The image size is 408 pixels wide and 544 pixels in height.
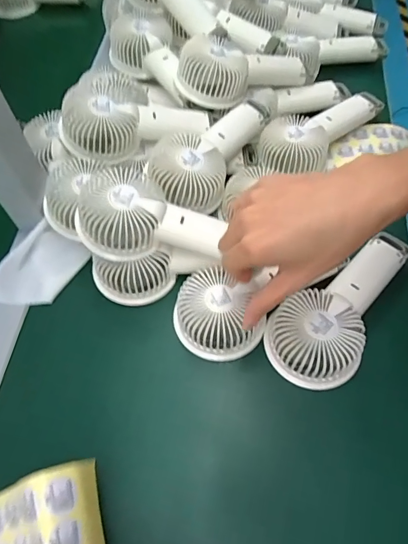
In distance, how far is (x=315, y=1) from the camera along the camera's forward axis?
2.069 ft

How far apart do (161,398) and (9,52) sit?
2.207 ft

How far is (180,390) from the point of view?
0.417 m

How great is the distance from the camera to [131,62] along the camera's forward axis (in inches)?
20.91

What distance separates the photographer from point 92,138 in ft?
1.393

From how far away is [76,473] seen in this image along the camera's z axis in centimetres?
26.8

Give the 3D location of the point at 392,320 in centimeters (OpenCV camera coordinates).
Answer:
(20.1, 5.3, 41.8)

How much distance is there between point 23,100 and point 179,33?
1.173 feet

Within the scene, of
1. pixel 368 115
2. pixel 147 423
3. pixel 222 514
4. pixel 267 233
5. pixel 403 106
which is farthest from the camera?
pixel 403 106

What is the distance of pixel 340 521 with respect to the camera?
0.343m

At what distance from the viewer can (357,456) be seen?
1.251 feet

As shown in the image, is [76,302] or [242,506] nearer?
[242,506]

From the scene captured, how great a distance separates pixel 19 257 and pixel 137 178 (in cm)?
16.1

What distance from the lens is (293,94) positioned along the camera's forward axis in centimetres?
52.6

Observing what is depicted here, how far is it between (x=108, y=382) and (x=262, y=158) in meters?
0.311

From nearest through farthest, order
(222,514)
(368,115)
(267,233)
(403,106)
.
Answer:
(267,233) → (222,514) → (368,115) → (403,106)

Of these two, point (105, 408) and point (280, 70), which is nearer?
point (105, 408)

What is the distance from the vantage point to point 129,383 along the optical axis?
16.36 inches

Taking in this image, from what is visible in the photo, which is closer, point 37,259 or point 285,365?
point 285,365

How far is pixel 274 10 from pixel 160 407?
0.563 metres

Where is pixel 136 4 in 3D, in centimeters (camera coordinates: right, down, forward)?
(-9.0, -35.2, 54.1)

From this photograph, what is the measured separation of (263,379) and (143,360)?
0.134 m

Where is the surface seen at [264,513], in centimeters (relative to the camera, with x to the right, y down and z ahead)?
(5.5, 21.8, 34.6)
